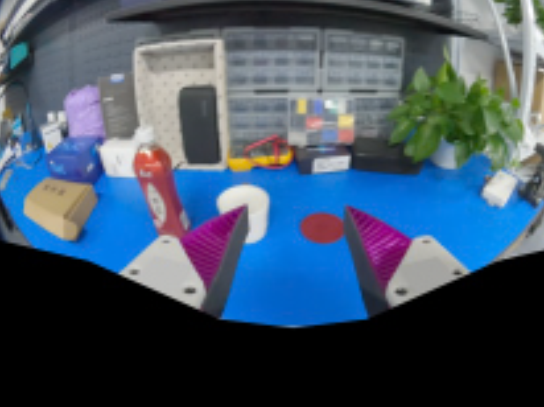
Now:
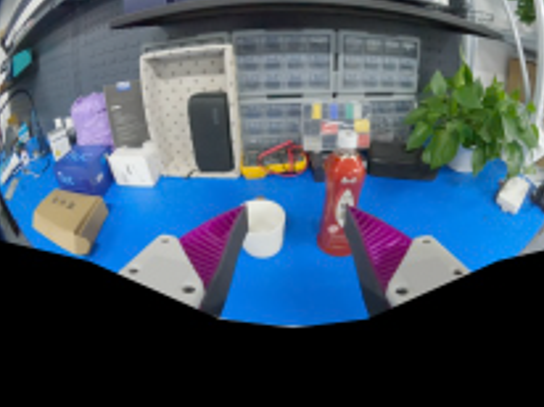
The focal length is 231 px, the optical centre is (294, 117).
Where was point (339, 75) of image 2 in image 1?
[324, 72]
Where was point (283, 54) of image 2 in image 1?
[271, 51]
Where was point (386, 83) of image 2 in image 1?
[371, 80]
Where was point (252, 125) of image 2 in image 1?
[239, 119]
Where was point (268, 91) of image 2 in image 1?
[255, 86]
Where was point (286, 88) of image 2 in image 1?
[273, 84]
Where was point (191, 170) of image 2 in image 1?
[179, 162]
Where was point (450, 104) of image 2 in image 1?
[432, 100]
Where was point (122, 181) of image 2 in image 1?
[112, 171]
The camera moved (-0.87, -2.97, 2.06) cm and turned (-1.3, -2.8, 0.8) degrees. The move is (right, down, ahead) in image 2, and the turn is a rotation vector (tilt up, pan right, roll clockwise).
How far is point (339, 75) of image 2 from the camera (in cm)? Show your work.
Same point in image 1: (324, 72)
Lens distortion: small
Without the rotation = (324, 72) rotated by (1.3, 2.8, -0.8) degrees = (335, 66)
Shift in y = 66 − 75 = -9 px, too small to triangulate
Depth by eye ≈ 64.4 cm
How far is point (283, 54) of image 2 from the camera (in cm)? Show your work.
Same point in image 1: (271, 51)
Lens distortion: small
Without the rotation = (271, 51) rotated by (1.3, 2.8, -0.8) degrees = (281, 46)
Shift in y = 46 − 54 = -8 px, too small to triangulate
Depth by eye ≈ 61.1 cm
